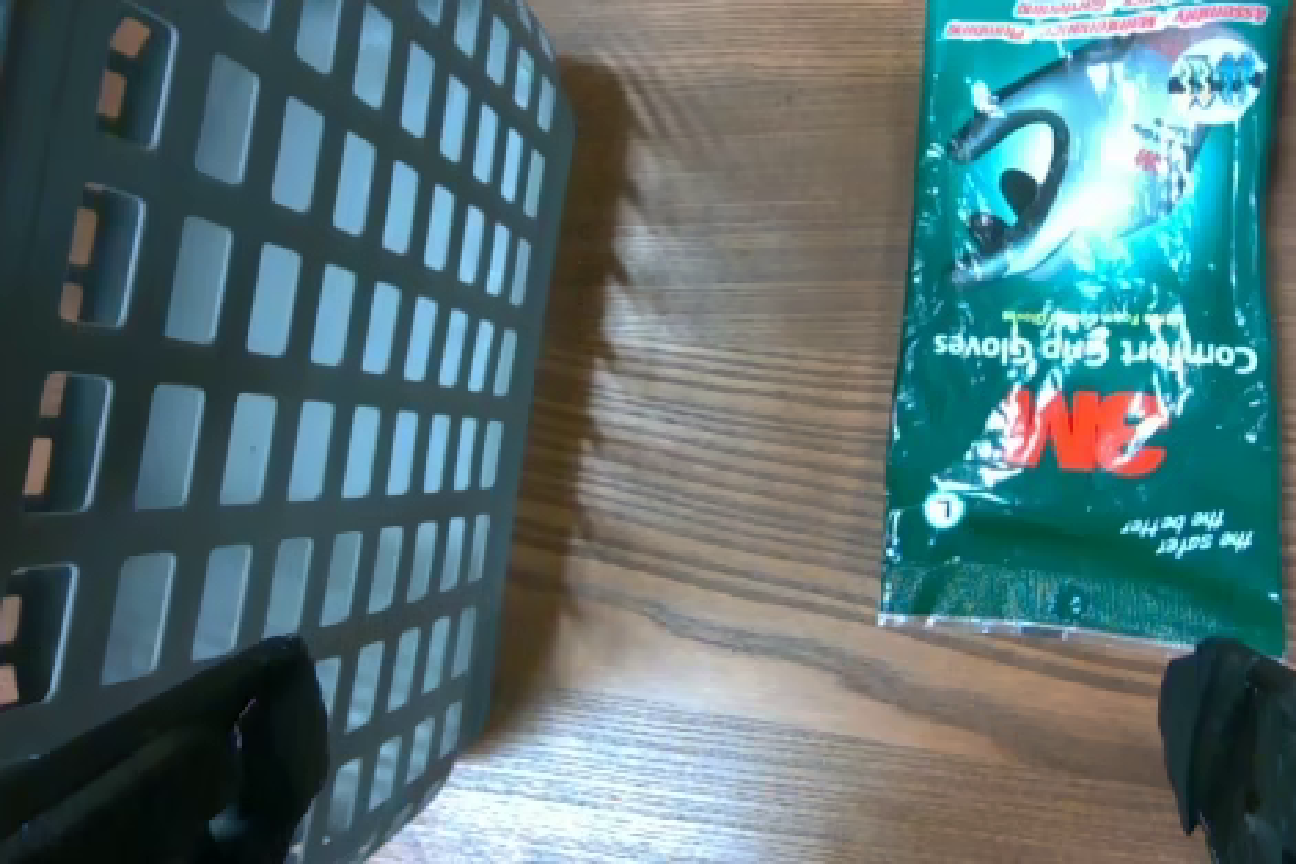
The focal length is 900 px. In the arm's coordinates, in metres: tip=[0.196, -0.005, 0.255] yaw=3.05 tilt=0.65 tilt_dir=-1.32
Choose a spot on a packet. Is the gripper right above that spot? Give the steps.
Packet: at (1088, 414)
Spot straight below the gripper: (918, 555)
Error right in the image ≈ 0.064 m
Error up in the image ≈ 0.052 m
Image right, in the arm's axes = (cos(yaw), sin(yaw)) = (cos(3.05), sin(3.05)) = (-0.996, 0.091)
Image up, in the arm's axes = (-sin(yaw), cos(yaw)) = (-0.091, -0.996)
Move = error right × image right + error up × image up = 0.064 × (-0.996, 0.091) + 0.052 × (-0.091, -0.996) = (-0.068, -0.046) m
Target = tip + move = (0.196, -0.005) + (-0.068, -0.046) = (0.128, -0.051) m
Length of the move = √((-0.068)² + (-0.046)²) = 0.082 m
Lined up (within 0.02 m)? 0.082 ≥ 0.02, so no
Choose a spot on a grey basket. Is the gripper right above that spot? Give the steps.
Grey basket: at (232, 160)
Spot straight below the gripper: (918, 555)
Error right in the image ≈ -0.134 m
Error up in the image ≈ 0.093 m
Image right, in the arm's axes = (cos(yaw), sin(yaw)) = (cos(3.05), sin(3.05)) = (-0.996, 0.091)
Image up, in the arm's axes = (-sin(yaw), cos(yaw)) = (-0.091, -0.996)
Move = error right × image right + error up × image up = -0.134 × (-0.996, 0.091) + 0.093 × (-0.091, -0.996) = (0.125, -0.105) m
Target = tip + move = (0.196, -0.005) + (0.125, -0.105) = (0.321, -0.110) m
Length of the move = √(0.125² + (-0.105)²) = 0.163 m
Lined up (within 0.02 m)? 0.163 ≥ 0.02, so no
